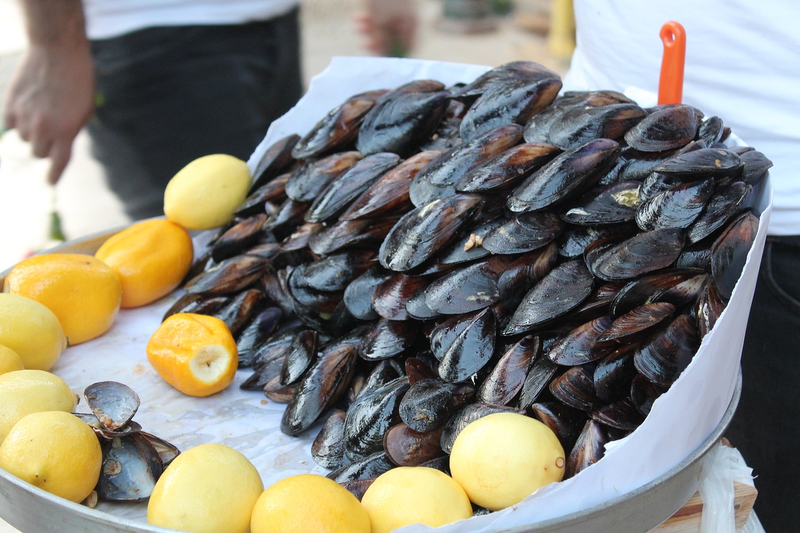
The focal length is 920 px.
The depth of the orange-tinted lemon located at column 148, row 259 is 75.2 centimeters.
The pile of mussels located at column 480, row 263 is at a depth of 58.5 centimeters.
The open mussel shell located at column 564, row 176 appears at a camera distance of 56.6 centimeters.
The pile of mussels located at column 480, row 263 and the open mussel shell located at column 564, row 176 are 7.6 centimeters apart.
Measured from the camera, the black pants located at column 188, row 100 is 121.9 centimeters away.
